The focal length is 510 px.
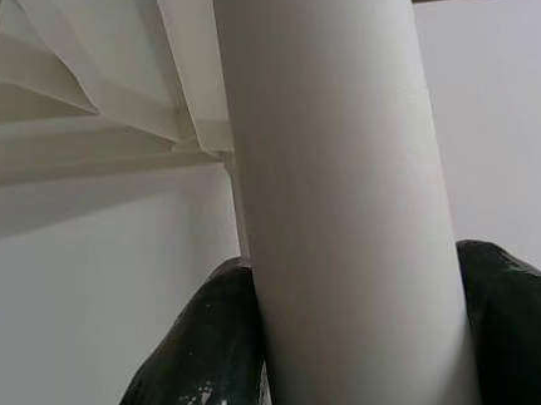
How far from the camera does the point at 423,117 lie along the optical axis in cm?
7.5

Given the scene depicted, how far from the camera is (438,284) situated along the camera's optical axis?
6.9 cm

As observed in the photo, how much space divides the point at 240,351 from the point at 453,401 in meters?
0.030

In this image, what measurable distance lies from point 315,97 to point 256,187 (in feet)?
0.054

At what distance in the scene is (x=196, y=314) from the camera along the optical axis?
0.242 feet

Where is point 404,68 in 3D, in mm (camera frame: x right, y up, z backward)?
(20, 20, -73)

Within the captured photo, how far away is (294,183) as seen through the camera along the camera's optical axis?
7.1 centimetres

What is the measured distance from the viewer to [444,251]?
0.071 m

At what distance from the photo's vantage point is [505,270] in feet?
0.230

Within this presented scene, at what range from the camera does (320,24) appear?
2.79 inches

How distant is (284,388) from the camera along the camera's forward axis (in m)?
0.073

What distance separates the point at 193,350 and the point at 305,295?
0.054ft

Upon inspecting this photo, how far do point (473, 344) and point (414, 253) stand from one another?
0.016 m

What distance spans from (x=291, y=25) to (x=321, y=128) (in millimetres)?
15

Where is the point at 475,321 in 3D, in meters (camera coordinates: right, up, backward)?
(0.029, -0.017, -0.069)

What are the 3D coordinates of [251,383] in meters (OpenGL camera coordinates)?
(-0.002, -0.024, -0.067)

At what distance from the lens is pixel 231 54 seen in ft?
0.258

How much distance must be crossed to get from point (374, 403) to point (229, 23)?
59 millimetres
